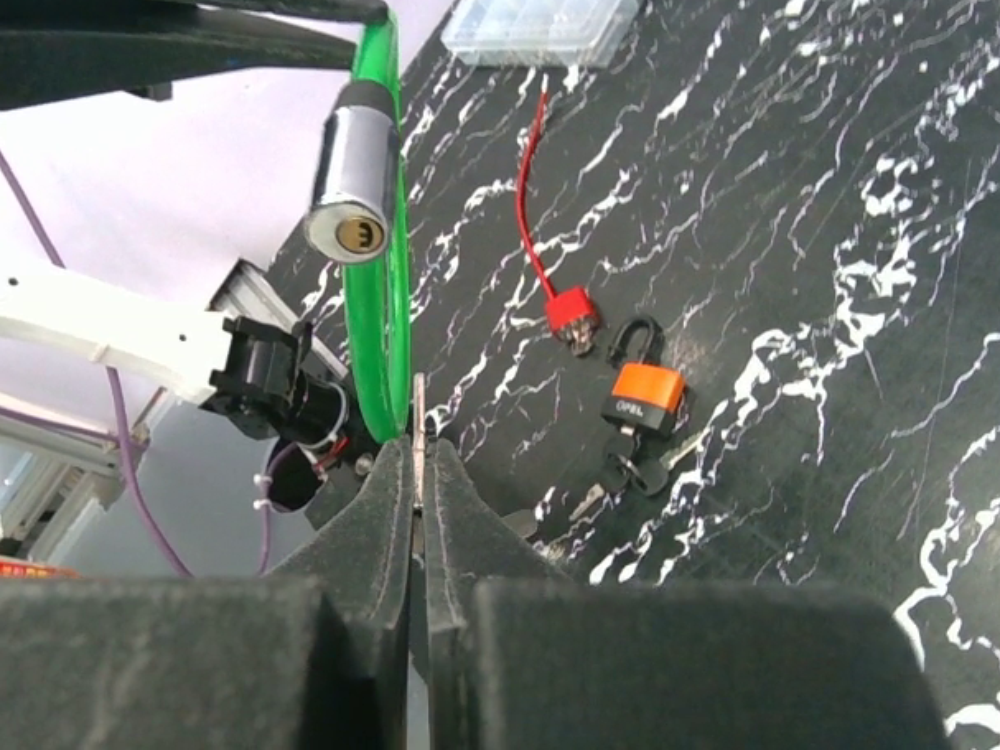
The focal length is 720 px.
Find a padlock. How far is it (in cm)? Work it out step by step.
Location: (648, 388)
Edges: (620, 373), (684, 381)
Size in the image = sqrt((684 - 620)**2 + (381 - 373)**2) = 64 px
Physical size ~ 4.2 cm
Depth = focal length * physical size / size in the image = 720 * 4.2 / 64 = 47.2 cm
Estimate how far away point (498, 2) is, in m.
0.718
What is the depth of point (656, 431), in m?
0.460
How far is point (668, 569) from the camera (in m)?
0.438
